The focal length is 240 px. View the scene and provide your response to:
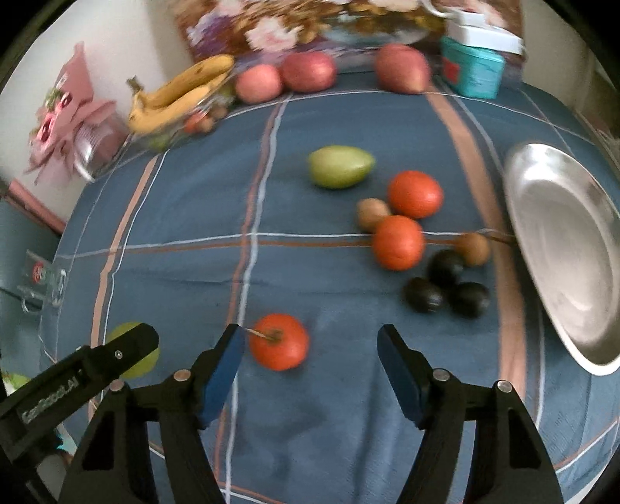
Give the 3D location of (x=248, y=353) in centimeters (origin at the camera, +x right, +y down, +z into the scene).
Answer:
(-4.3, 6.2, 15.7)

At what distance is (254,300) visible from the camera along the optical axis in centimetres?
17.2

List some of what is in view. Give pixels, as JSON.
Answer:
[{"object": "steel plate", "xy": [562, 248]}]

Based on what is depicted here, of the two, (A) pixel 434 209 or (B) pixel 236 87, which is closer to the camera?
(A) pixel 434 209

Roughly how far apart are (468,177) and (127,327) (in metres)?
0.29

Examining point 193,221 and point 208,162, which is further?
point 208,162

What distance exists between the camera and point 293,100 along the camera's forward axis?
0.889 ft

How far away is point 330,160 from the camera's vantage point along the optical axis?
170 mm

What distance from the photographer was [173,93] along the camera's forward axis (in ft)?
0.83

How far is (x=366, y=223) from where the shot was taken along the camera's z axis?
0.16 m

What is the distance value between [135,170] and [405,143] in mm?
441

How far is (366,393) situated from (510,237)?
0.536 feet

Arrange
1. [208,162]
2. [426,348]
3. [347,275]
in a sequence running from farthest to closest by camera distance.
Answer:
[208,162]
[347,275]
[426,348]

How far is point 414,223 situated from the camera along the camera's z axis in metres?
0.14

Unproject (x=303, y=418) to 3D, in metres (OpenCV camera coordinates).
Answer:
(-0.003, 0.099, 0.131)

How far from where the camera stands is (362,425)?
12.1cm

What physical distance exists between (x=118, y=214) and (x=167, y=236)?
16.8 cm

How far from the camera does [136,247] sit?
0.23 metres
